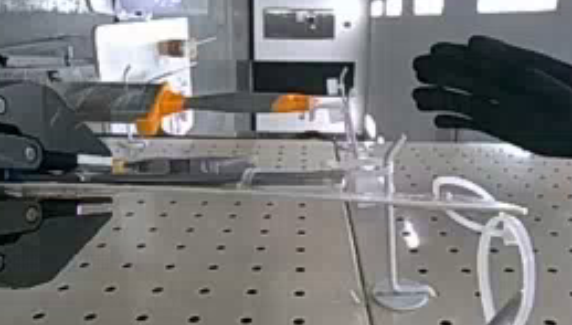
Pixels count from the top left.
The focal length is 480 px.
1. How much depth separates the surface at 562,193 from the surface at 12,29?
Options: 73 cm | 112 cm | 172 cm | 47 cm
172 cm
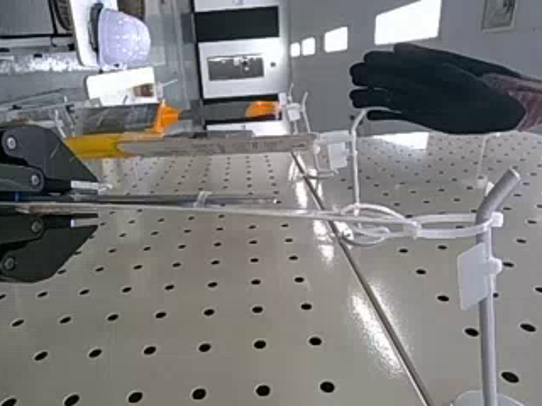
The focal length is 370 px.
2. How much depth separates the surface at 107,259 from the surface at 44,73?
Options: 195 cm | 426 cm
195 cm
